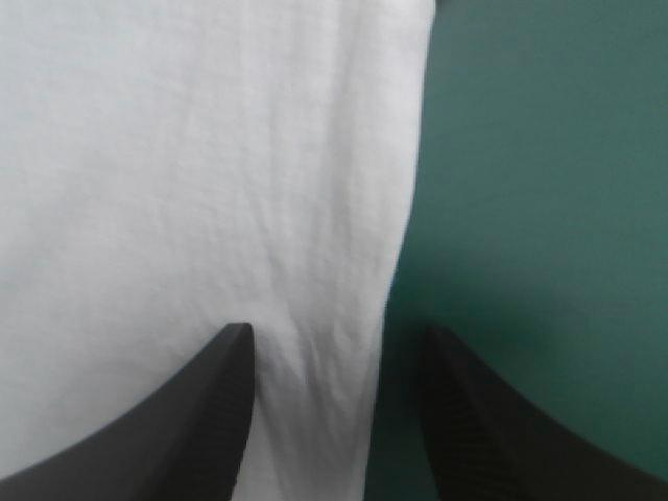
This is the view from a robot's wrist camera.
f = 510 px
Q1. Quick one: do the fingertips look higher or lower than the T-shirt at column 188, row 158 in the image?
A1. lower

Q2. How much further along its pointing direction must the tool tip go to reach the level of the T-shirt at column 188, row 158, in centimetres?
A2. 0.7

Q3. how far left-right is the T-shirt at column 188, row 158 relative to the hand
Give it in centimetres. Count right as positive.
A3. -3.3

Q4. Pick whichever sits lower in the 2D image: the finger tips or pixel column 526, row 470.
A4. pixel column 526, row 470

